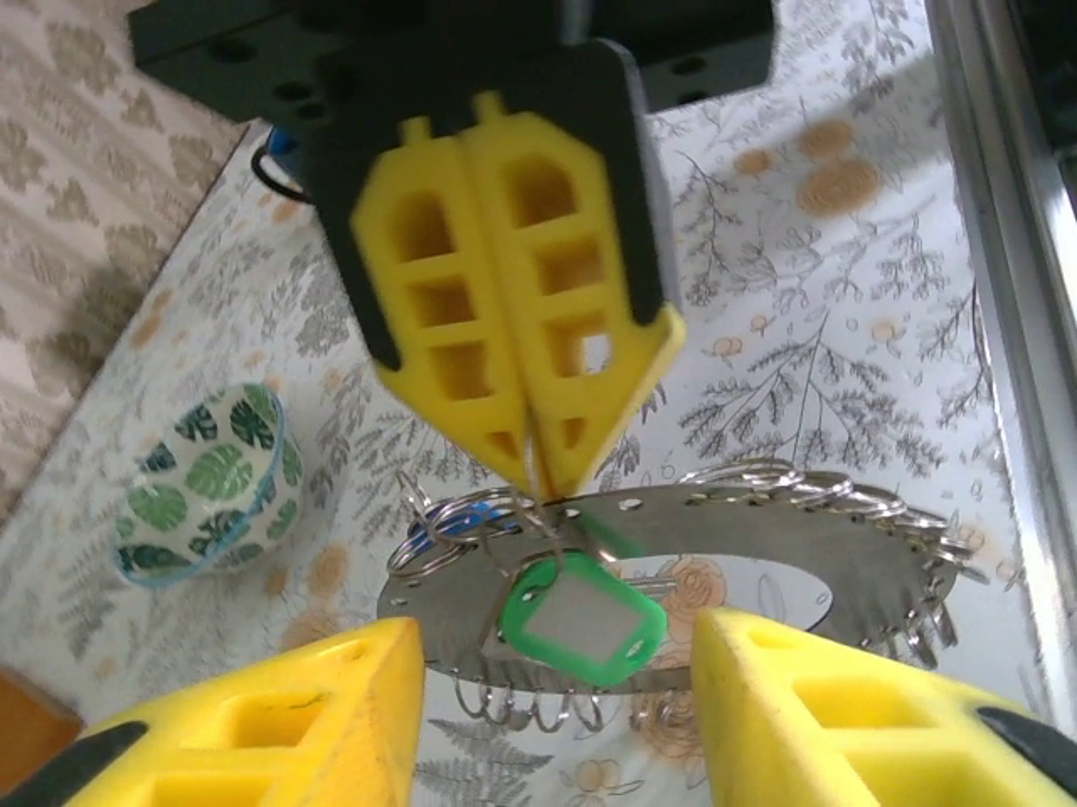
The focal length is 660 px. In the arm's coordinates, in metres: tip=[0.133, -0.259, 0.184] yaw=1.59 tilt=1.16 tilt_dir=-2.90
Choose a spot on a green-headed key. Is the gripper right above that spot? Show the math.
Green-headed key: at (581, 614)
Going straight down, the gripper lands at: (606, 674)
Offset right in the picture ≈ -0.002 m
Offset up in the picture ≈ 0.010 m
Picture right, in the arm's axes = (cos(yaw), sin(yaw)) = (cos(1.59), sin(1.59)) = (-0.019, 1.000)
Picture up, in the arm's axes = (-sin(yaw), cos(yaw)) = (-1.000, -0.019)
Move = offset right · picture right + offset up · picture up = -0.002 · (-0.019, 1.000) + 0.010 · (-1.000, -0.019) = (-0.010, -0.002) m
Goal = tip + move = (0.133, -0.259) + (-0.010, -0.002) = (0.123, -0.261) m
Length of the move = √((-0.010)² + (-0.002)²) = 0.010 m
Lined up (within 0.02 m)? 0.010 < 0.02, so yes
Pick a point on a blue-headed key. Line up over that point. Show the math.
Blue-headed key: at (475, 510)
Going straight down, the gripper lands at: (606, 674)
Offset right in the picture ≈ -0.017 m
Offset up in the picture ≈ 0.028 m
Picture right, in the arm's axes = (cos(yaw), sin(yaw)) = (cos(1.59), sin(1.59)) = (-0.019, 1.000)
Picture up, in the arm's axes = (-sin(yaw), cos(yaw)) = (-1.000, -0.019)
Move = offset right · picture right + offset up · picture up = -0.017 · (-0.019, 1.000) + 0.028 · (-1.000, -0.019) = (-0.028, -0.018) m
Goal = tip + move = (0.133, -0.259) + (-0.028, -0.018) = (0.105, -0.277) m
Length of the move = √((-0.028)² + (-0.018)²) = 0.033 m
Lined up before moving (within 0.02 m)? 0.033 ≥ 0.02, so no
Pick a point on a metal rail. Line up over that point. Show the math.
Metal rail: at (1010, 253)
Going straight down, the gripper lands at: (606, 674)
Offset right in the picture ≈ 0.137 m
Offset up in the picture ≈ 0.190 m
Picture right, in the arm's axes = (cos(yaw), sin(yaw)) = (cos(1.59), sin(1.59)) = (-0.019, 1.000)
Picture up, in the arm's axes = (-sin(yaw), cos(yaw)) = (-1.000, -0.019)
Move = offset right · picture right + offset up · picture up = 0.137 · (-0.019, 1.000) + 0.190 · (-1.000, -0.019) = (-0.193, 0.133) m
Goal = tip + move = (0.133, -0.259) + (-0.193, 0.133) = (-0.060, -0.126) m
Length of the move = √((-0.193)² + 0.133²) = 0.234 m
Lined up before moving (within 0.02 m)? 0.234 ≥ 0.02, so no
